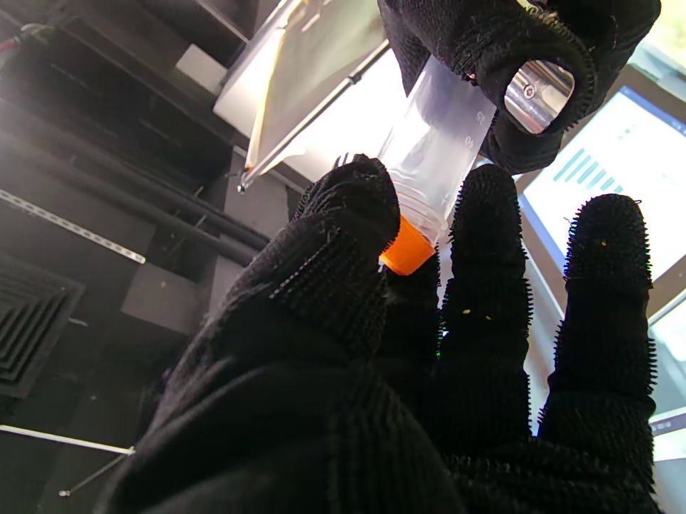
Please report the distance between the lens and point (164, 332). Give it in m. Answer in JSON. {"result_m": 2.25}
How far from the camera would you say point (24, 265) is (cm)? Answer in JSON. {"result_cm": 188}
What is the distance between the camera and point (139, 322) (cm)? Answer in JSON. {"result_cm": 218}
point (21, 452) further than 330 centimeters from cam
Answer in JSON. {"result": false}
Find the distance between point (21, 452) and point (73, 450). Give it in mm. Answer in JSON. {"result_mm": 179}
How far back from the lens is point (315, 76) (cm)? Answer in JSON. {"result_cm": 159}
